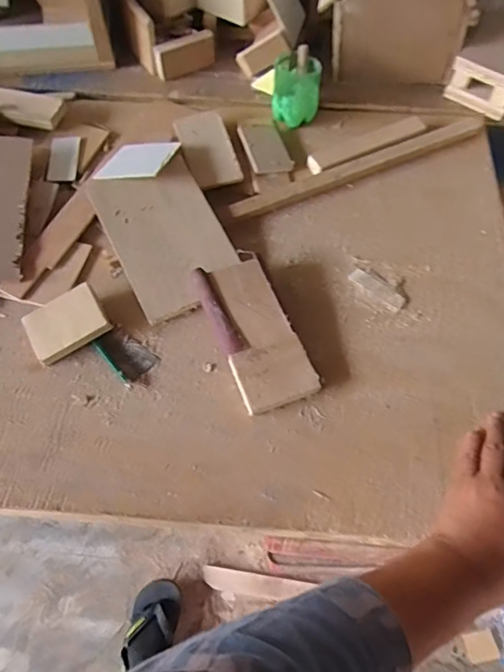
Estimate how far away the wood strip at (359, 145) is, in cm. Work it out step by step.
Endpoints: (307, 166), (422, 121)
Physical size ≈ 15.2 cm
Size in the image = √((422 - 307)² + (166 - 121)²) = 123 px
Focal length ≈ 510 px
Distance from the camera = focal length × physical size / size in the image = 510 × 15.2 / 123 = 63.0 cm
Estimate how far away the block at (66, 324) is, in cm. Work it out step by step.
Endpoints: (30, 344), (99, 305)
Physical size ≈ 7.9 cm
Size in the image = √((99 - 30)² + (344 - 305)²) = 79 px
Distance from the camera = focal length × physical size / size in the image = 510 × 7.9 / 79 = 51.0 cm
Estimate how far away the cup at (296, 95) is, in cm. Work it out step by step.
Endpoints: (295, 52), (290, 128)
Physical size ≈ 9.7 cm
Size in the image = √((295 - 290)² + (128 - 52)²) = 76 px
Distance from the camera = focal length × physical size / size in the image = 510 × 9.7 / 76 = 65.1 cm
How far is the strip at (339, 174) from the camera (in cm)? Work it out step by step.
Endpoints: (228, 216), (484, 123)
Physical size ≈ 32.8 cm
Size in the image = √((484 - 228)² + (216 - 123)²) = 272 px
Distance from the camera = focal length × physical size / size in the image = 510 × 32.8 / 272 = 61.5 cm
